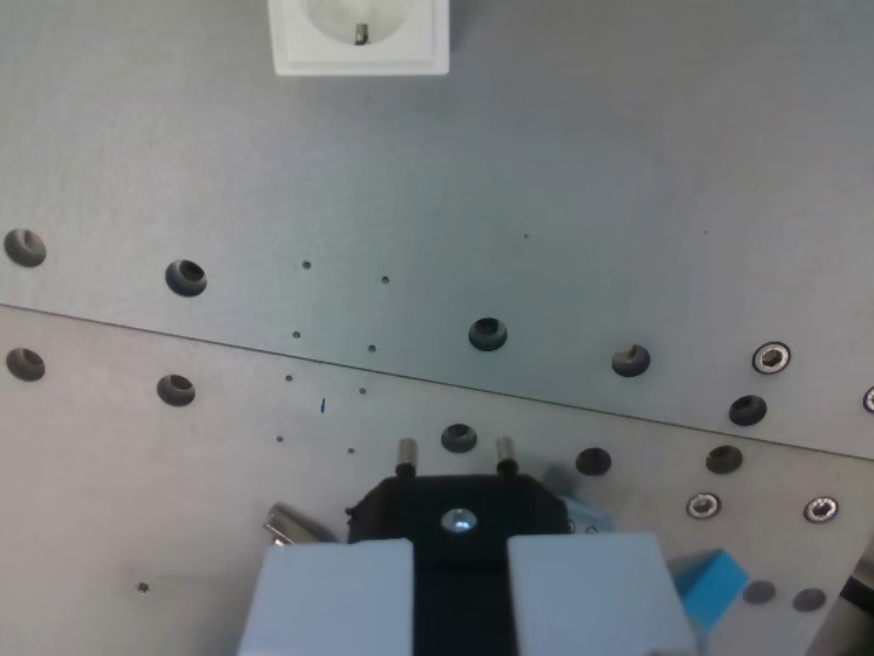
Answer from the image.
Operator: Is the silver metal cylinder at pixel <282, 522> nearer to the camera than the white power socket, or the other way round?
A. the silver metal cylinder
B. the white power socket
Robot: B. the white power socket
